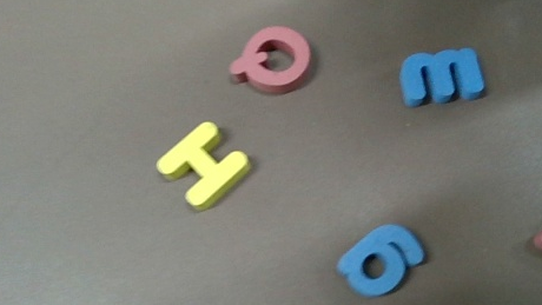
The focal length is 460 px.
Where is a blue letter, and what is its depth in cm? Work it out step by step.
Pixel: (423, 70)
Edges: (401, 81), (481, 72)
Size in pixels = √((481 − 401)² + (81 − 72)²) = 81 px
Real size ≈ 3.8 cm
Distance = focal length × real size / size in pixels = 460 × 3.8 / 81 = 21.6 cm
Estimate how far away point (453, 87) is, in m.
0.211
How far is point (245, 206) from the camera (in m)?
0.205
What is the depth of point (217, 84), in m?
0.222
